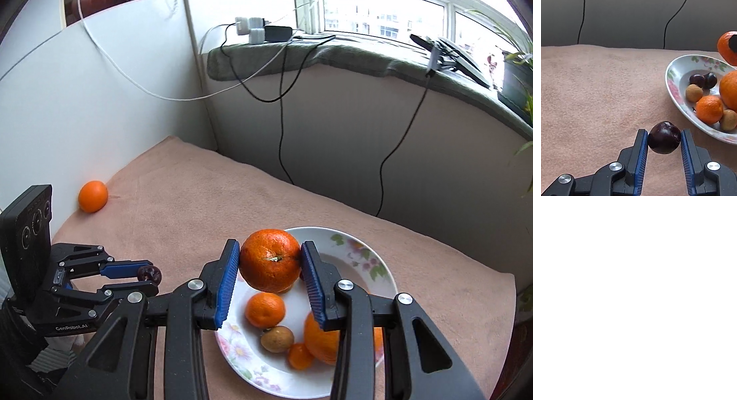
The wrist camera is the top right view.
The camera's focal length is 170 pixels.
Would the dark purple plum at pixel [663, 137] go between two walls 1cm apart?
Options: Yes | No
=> No
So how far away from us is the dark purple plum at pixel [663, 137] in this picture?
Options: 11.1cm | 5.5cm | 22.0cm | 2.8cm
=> 11.1cm
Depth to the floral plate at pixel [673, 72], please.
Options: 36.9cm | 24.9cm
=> 24.9cm
